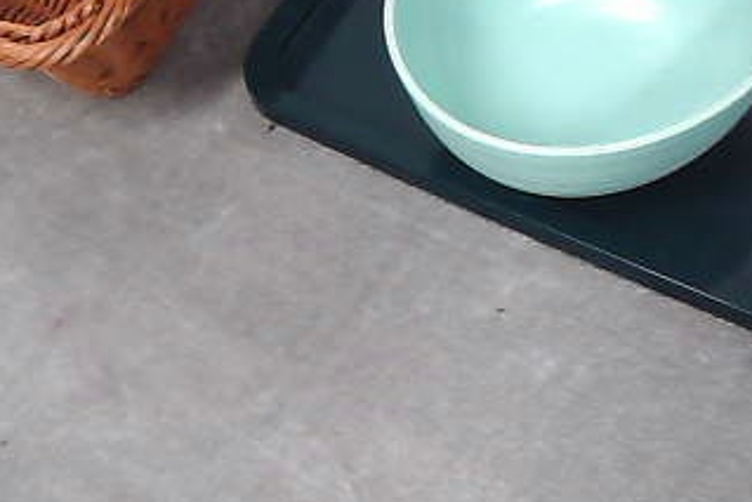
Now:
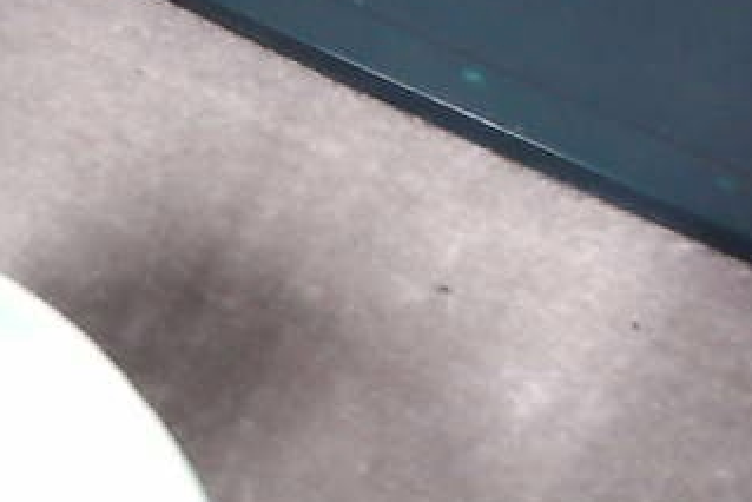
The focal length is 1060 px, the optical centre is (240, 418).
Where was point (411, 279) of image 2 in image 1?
[482, 304]
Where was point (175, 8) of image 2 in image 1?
[360, 163]
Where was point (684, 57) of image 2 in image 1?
[643, 191]
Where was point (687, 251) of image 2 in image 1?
[641, 292]
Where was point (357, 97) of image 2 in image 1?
[458, 210]
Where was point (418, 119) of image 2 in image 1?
[492, 221]
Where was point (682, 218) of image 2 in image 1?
[636, 272]
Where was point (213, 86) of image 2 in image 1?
[378, 202]
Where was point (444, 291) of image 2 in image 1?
[500, 310]
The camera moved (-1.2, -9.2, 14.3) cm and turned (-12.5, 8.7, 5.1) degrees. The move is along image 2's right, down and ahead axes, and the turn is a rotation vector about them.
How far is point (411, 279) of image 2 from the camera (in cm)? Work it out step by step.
Match in image 1: (482, 304)
Lens distortion: small
With the camera's turn undone = (482, 304) rotated by (12.5, -8.7, -5.1) degrees = (303, 51)
Parallax in y = 51 - 279 = -228 px
Pixels from centre = 51 - 418 = -367 px
Depth = (focal length · move down - pixels from centre · move ahead) / parallax = (1060 · (-9.2) - (-367) · 14.3) / (-228) = (-9752 - (-5248.1)) / (-228) = -4503.9 / (-228) = 19.8 cm
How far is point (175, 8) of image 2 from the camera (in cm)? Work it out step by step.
Match in image 1: (360, 163)
Lens distortion: small
With the camera's turn undone = (360, 163) rotated by (12.5, -8.7, -5.1) degrees = (165, -101)
Parallax in y = -101 - 8 = -109 px
Pixels from centre = -101 - 418 = -519 px
Depth = (focal length · move down - pixels from centre · move ahead) / parallax = (1060 · (-9.2) - (-519) · 14.3) / (-109) = (-9752 - (-7421.7)) / (-109) = -2330.3 / (-109) = 21.4 cm
